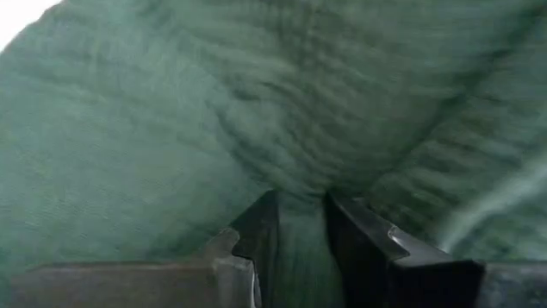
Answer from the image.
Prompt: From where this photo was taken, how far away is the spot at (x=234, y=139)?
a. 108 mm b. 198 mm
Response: a

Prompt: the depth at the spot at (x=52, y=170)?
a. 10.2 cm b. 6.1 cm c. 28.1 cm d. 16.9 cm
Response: a

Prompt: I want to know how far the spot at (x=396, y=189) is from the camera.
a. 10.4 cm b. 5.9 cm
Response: a

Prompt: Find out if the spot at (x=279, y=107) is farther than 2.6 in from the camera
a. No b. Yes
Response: b

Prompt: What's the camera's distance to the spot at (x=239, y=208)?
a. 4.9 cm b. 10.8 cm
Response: b

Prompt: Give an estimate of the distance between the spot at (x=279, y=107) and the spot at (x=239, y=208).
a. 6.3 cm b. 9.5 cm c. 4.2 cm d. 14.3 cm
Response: c

